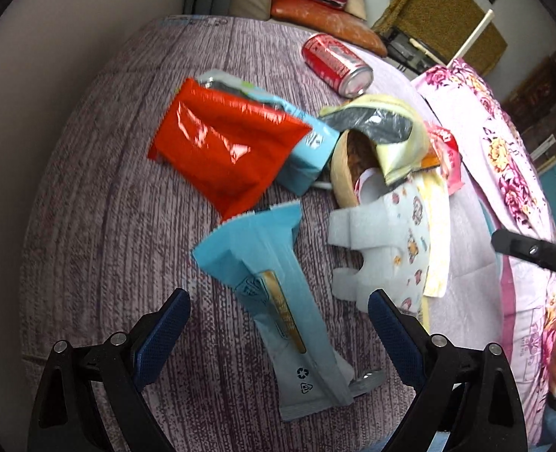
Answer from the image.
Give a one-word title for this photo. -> Wrappers
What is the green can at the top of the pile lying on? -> The can is red, and it's lying on the dark wood-look surface.
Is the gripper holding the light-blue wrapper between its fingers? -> No, the wrapper is lying on the surface, and the gripper's fingers are open.
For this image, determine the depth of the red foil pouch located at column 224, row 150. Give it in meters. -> 0.112 metres
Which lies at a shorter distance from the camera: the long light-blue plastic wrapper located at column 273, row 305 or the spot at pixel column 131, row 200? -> the long light-blue plastic wrapper located at column 273, row 305
